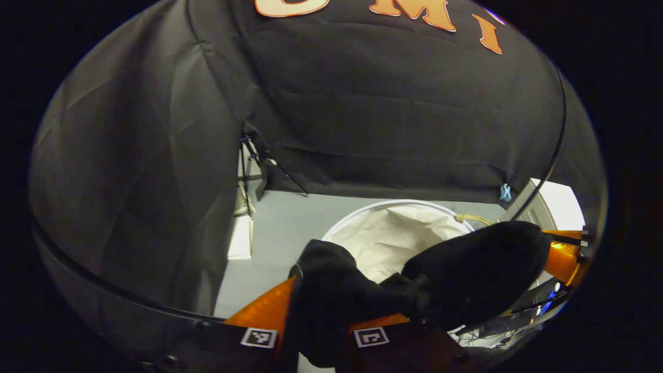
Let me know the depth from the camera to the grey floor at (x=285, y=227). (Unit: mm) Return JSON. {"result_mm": 922}
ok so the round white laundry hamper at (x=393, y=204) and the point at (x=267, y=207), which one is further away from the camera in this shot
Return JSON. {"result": "point at (x=267, y=207)"}
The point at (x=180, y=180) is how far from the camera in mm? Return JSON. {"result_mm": 553}
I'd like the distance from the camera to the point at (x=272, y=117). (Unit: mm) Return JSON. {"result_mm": 768}
